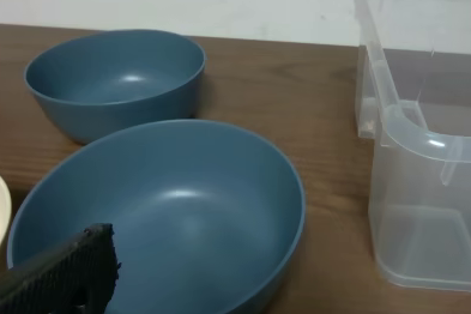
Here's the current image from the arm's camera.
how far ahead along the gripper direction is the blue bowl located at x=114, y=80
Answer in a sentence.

The gripper's remaining advance to be level with the blue bowl located at x=114, y=80 is 35.5 centimeters.

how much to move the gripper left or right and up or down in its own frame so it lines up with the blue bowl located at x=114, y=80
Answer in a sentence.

The gripper should go 21.4 centimeters to the left and 10.6 centimeters down.

